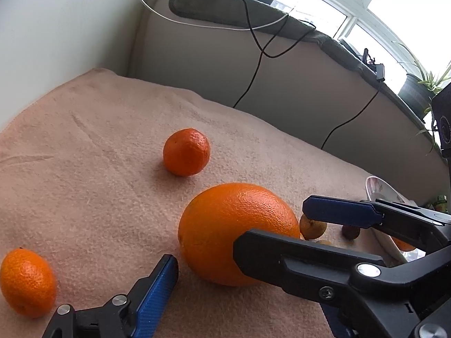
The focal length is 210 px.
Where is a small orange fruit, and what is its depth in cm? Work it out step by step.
Location: (185, 152)
Opposite edges: (186, 128), (186, 176)
Apparent span = 176 - 128 = 48 px
Real span ≈ 3.9 cm
Depth = focal length × real span / apparent span = 210 × 3.9 / 48 = 17.1 cm
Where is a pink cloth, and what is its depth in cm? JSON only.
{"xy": [74, 185], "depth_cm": 12.2}
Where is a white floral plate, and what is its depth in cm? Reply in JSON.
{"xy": [377, 188], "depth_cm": 30.9}
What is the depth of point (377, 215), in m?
0.120
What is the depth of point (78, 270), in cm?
9.1
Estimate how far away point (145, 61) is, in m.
0.349
